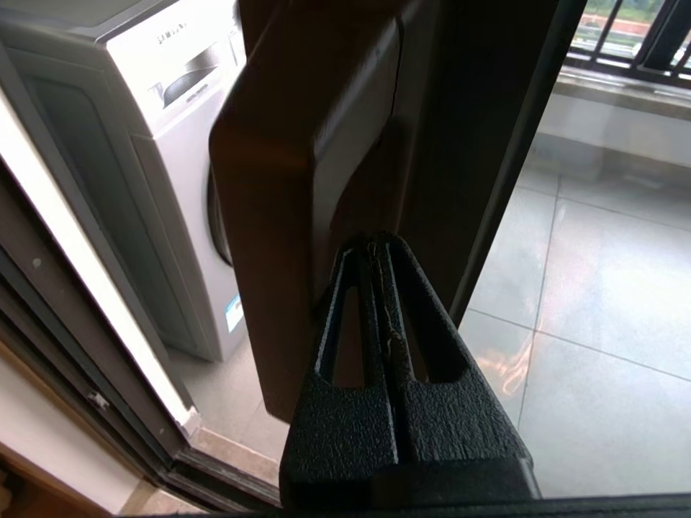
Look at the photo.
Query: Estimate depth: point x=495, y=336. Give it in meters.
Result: 1.371m
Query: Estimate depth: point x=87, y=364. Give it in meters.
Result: 0.639m
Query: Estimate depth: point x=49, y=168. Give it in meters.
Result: 0.480m
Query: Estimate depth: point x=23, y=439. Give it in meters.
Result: 0.639m
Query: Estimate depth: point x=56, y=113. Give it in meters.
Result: 0.689m
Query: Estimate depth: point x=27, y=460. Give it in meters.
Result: 0.656m
